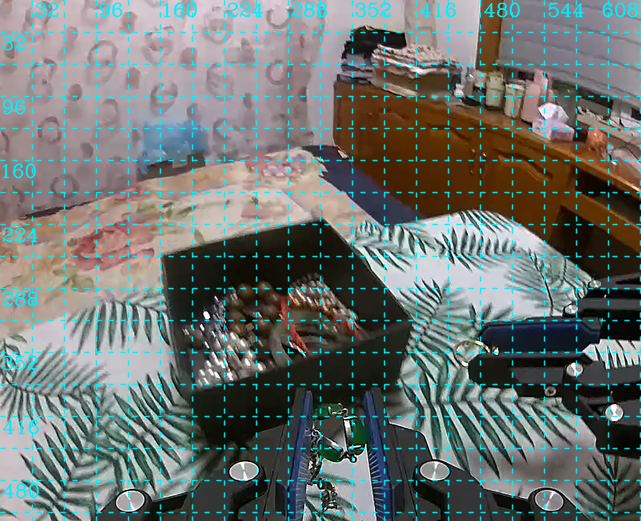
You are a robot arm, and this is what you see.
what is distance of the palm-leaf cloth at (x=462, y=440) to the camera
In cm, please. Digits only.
19.4
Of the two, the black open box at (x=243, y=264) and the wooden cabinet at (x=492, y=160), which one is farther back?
wooden cabinet
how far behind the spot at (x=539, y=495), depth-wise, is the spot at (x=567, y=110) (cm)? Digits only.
116.5
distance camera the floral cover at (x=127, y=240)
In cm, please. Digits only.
96.4
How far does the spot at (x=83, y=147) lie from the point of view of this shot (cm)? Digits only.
160.6
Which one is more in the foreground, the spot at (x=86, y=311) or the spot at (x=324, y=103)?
spot at (x=86, y=311)
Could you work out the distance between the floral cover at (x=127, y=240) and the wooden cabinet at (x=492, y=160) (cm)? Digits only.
128.3
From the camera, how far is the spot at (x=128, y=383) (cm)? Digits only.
22.5
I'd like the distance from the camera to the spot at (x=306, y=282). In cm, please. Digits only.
30.7
